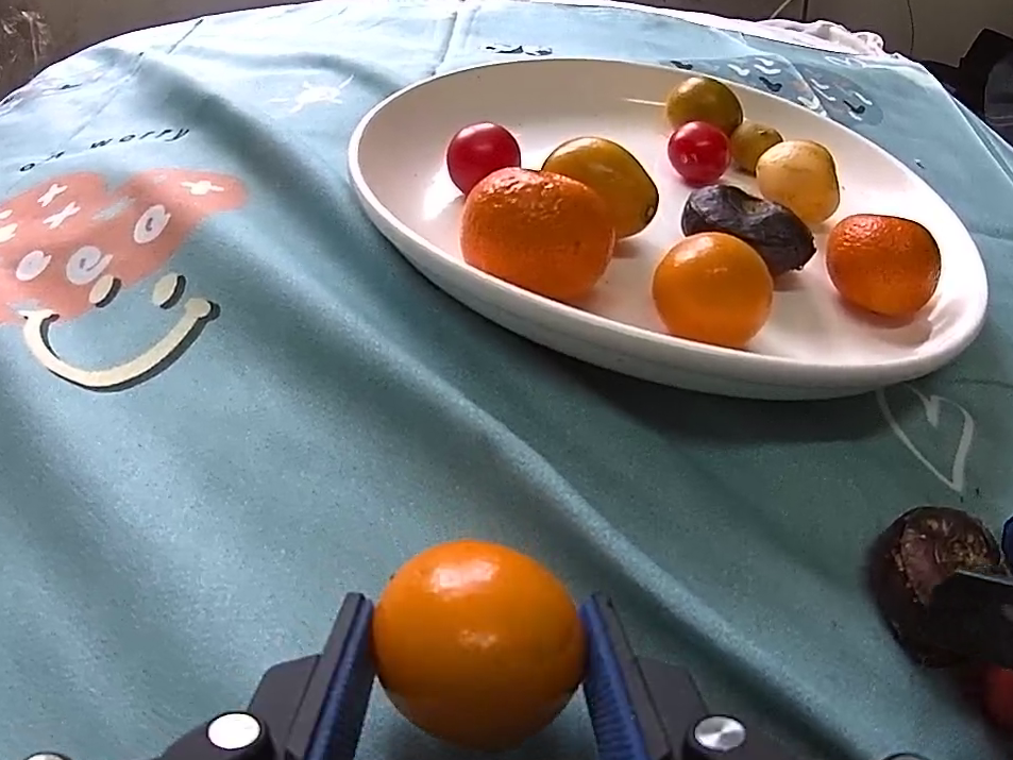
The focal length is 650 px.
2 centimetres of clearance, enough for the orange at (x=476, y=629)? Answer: Nope.
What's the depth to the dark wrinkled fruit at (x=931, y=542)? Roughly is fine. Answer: Roughly 13 centimetres.
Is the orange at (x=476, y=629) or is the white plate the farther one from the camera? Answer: The white plate.
